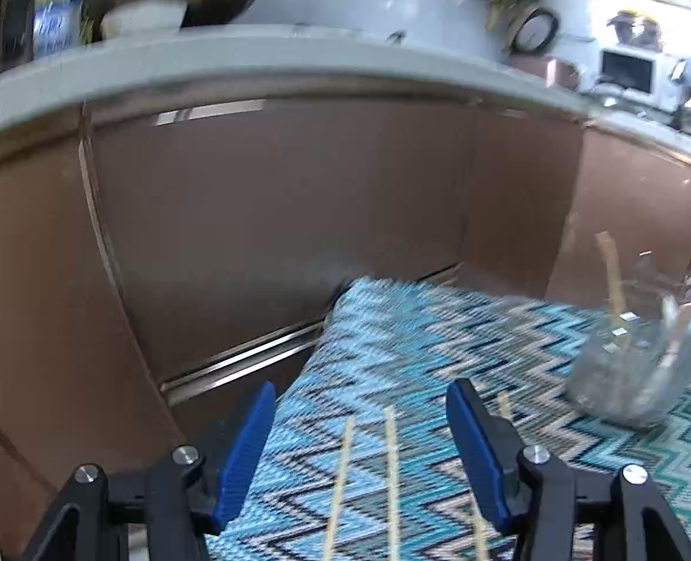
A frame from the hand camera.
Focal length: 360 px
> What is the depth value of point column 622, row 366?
Maybe 26.4 cm.
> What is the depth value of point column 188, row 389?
Maybe 42.5 cm.
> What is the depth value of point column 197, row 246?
Maybe 36.1 cm.
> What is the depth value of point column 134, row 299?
Maybe 33.8 cm.
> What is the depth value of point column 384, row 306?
Maybe 48.1 cm.
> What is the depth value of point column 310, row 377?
Maybe 37.3 cm.
